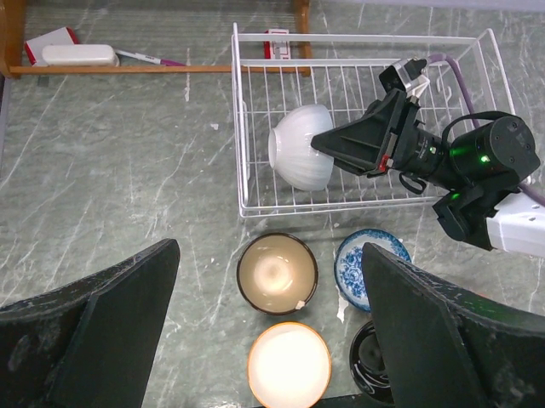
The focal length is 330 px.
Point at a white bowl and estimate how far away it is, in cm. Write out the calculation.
Location: (305, 167)
Endpoints: (299, 107), (301, 189)
Span in pixels = sqrt((301 - 299)**2 + (189 - 107)**2) = 82 px
Actual span ~ 10.2 cm
Depth = focal length * actual span / span in pixels = 330 * 10.2 / 82 = 41.0 cm
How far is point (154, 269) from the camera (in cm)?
12.7
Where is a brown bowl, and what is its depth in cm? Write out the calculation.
Location: (277, 269)
Endpoints: (237, 274), (318, 274)
Span in pixels = 318 - 237 = 81 px
Actual span ~ 11.2 cm
Depth = focal length * actual span / span in pixels = 330 * 11.2 / 81 = 45.6 cm
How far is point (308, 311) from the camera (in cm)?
50.7
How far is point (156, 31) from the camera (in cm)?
58.7
